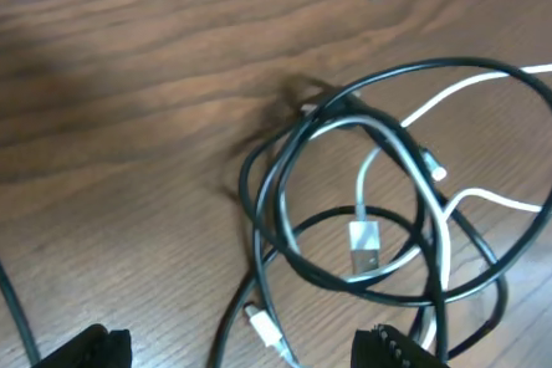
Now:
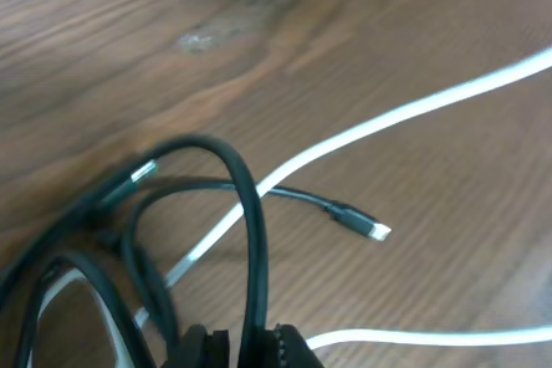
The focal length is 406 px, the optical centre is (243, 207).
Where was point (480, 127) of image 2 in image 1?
[521, 110]
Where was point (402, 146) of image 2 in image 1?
[474, 109]
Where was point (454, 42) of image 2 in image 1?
[522, 41]
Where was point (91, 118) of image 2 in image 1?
[303, 30]
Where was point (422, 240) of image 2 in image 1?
[471, 175]
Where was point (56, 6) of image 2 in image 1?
out of view
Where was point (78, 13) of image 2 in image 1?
out of view
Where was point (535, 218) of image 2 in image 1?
[533, 181]
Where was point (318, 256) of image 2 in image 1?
hidden
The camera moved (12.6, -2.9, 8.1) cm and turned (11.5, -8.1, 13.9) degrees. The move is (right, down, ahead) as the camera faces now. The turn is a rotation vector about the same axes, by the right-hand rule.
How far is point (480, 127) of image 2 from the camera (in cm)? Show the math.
Match in image 1: (521, 110)
Lens distortion: small
Corrected for the turn = (521, 110) rotated by (-11.5, 8.1, -13.9) degrees = (573, 112)
Shift in x = 573 - 480 = 93 px
Pixels from centre = 573 - 243 = 330 px
Depth = (focal length * move right - pixels from centre * move ahead) / shift = (406 * 12.6 - 330 * 8.1) / 93 = (5115.6 - 2673) / 93 = 2442.6 / 93 = 26.3 cm
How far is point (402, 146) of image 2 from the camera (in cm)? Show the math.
Match in image 1: (474, 109)
Lens distortion: small
Corrected for the turn = (474, 109) rotated by (-11.5, 8.1, -13.9) degrees = (521, 125)
Shift in x = 521 - 402 = 119 px
Pixels from centre = 521 - 243 = 278 px
Depth = (focal length * move right - pixels from centre * move ahead) / shift = (406 * 12.6 - 278 * 8.1) / 119 = (5115.6 - 2251.8) / 119 = 2863.8 / 119 = 24.1 cm
